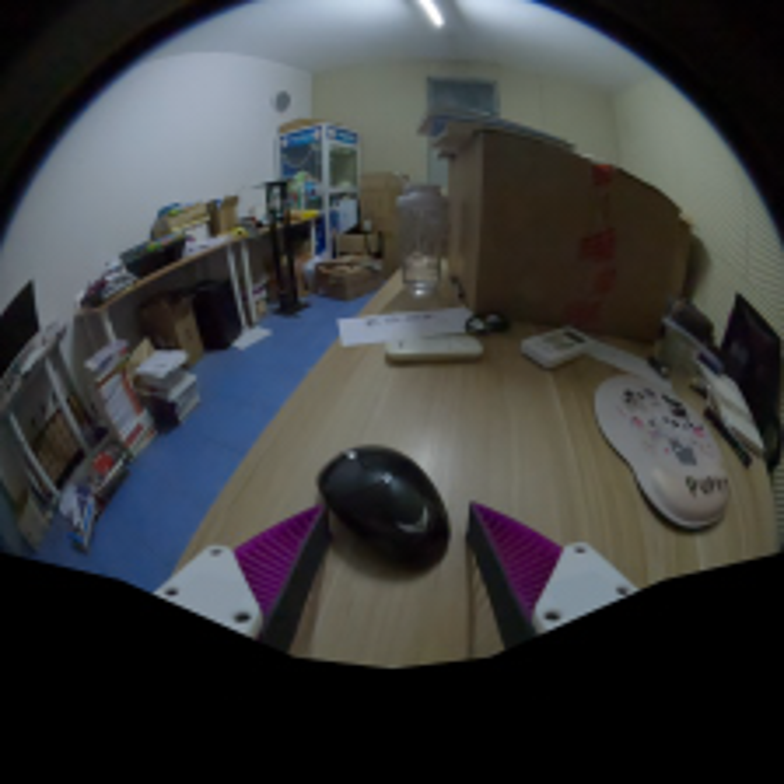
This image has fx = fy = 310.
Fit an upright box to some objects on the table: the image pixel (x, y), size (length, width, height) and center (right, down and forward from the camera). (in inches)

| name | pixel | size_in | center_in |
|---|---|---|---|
| black computer mouse | [386, 498] | [3.7, 2.2, 1.3] | [-0.1, 2.9, 7.6] |

